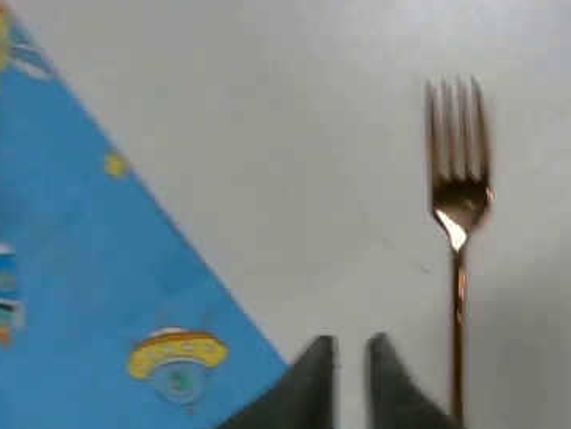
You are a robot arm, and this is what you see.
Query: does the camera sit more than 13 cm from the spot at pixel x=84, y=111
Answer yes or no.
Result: yes
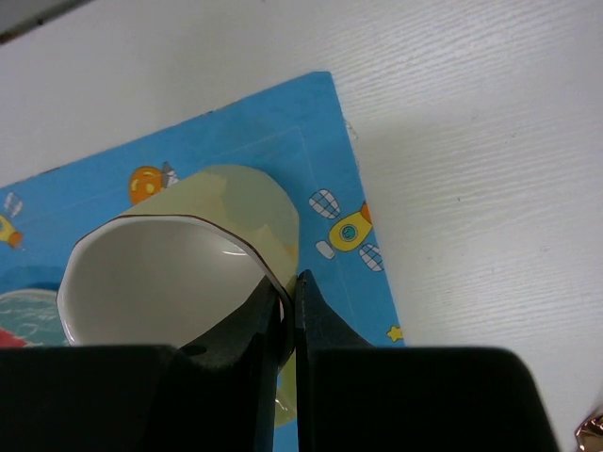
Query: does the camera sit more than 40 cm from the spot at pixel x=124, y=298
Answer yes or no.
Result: no
